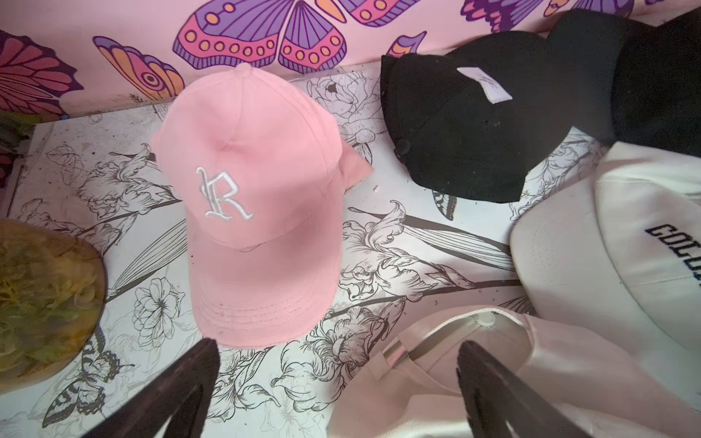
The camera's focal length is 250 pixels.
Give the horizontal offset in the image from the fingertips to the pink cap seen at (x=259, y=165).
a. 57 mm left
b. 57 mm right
a.
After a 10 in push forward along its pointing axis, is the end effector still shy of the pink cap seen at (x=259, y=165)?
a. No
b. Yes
a.
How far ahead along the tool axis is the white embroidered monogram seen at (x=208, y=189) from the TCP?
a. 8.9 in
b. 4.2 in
b.
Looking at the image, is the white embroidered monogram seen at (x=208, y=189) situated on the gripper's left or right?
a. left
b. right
a.
